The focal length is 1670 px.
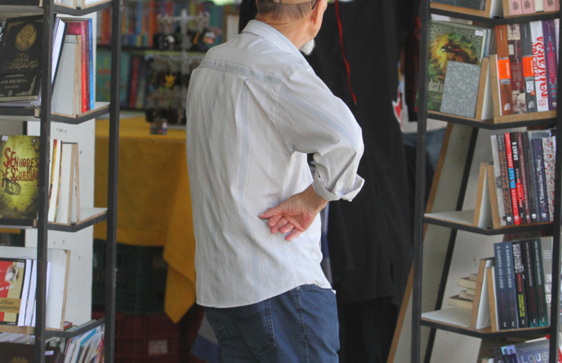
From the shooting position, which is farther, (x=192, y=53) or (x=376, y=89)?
(x=192, y=53)

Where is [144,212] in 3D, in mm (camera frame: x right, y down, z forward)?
(-638, 144, 7858)

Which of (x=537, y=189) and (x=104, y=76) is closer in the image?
(x=537, y=189)

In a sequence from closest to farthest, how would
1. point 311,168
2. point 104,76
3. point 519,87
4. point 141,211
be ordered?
1. point 519,87
2. point 311,168
3. point 141,211
4. point 104,76

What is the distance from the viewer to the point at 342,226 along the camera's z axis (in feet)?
20.8

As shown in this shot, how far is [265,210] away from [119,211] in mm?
4108

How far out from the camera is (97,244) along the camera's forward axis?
8398mm

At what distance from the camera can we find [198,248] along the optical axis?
4040 mm

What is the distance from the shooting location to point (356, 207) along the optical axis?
645cm

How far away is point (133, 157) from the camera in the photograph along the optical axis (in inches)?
310

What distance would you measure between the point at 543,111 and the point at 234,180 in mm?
1592

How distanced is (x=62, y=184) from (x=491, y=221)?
1.34 m

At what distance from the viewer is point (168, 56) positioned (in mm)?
9728

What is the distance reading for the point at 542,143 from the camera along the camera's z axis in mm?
5115

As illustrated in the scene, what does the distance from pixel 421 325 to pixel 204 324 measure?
1.68 metres

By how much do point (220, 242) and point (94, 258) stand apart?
467cm

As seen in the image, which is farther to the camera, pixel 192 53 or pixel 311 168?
pixel 192 53

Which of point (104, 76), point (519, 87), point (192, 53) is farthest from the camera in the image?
point (104, 76)

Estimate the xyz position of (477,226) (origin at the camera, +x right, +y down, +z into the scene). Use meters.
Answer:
(0.60, 0.14, 5.09)

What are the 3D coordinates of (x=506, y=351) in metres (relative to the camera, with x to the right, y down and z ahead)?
(0.71, 0.53, 5.26)

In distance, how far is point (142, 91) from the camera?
1194 centimetres

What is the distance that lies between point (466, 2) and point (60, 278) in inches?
58.9

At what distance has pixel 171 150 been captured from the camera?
307 inches
